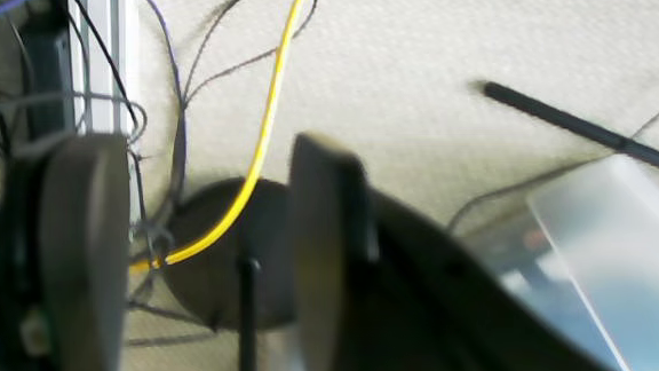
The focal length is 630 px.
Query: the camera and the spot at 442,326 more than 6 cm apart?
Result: yes
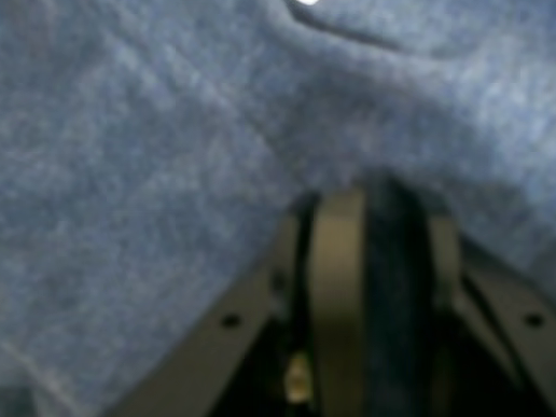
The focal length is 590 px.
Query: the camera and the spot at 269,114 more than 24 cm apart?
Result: no
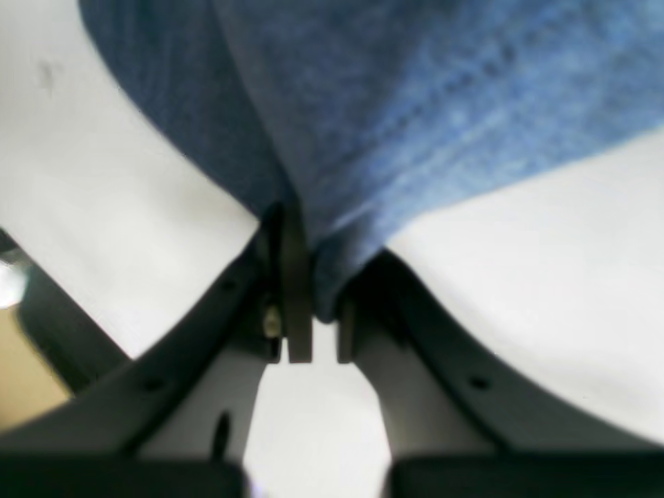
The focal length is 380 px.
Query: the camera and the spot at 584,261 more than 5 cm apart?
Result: yes
